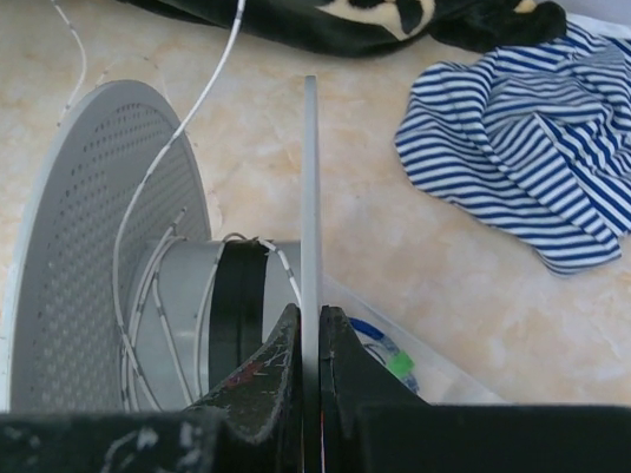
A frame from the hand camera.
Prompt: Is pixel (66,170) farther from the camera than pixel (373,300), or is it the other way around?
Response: pixel (373,300)

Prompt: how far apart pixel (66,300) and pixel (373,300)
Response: around 0.325m

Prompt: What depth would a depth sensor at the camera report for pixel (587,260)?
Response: around 0.395m

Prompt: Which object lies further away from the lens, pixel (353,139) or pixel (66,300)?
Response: pixel (353,139)

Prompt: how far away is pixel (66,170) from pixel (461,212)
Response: around 0.371m

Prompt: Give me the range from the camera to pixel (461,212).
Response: around 0.449m

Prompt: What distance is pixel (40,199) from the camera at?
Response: around 0.121m

